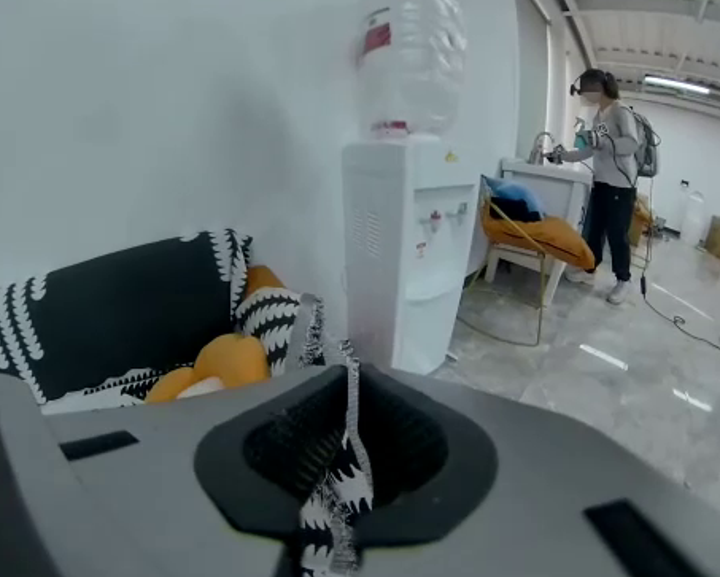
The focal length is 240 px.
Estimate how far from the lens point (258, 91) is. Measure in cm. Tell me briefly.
The camera is separated from point (258, 91) by 44.7 centimetres.

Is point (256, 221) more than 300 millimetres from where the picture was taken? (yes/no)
yes

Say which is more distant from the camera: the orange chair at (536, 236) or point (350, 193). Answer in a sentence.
Of the pair the orange chair at (536, 236) and point (350, 193), the one farther out is the orange chair at (536, 236).

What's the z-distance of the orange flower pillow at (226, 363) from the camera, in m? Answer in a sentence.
The depth of the orange flower pillow at (226, 363) is 0.391 metres.

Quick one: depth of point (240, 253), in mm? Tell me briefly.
The camera sees point (240, 253) at a depth of 552 millimetres.

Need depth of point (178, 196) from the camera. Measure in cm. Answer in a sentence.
From where the picture was taken, point (178, 196) is about 46.4 centimetres away.

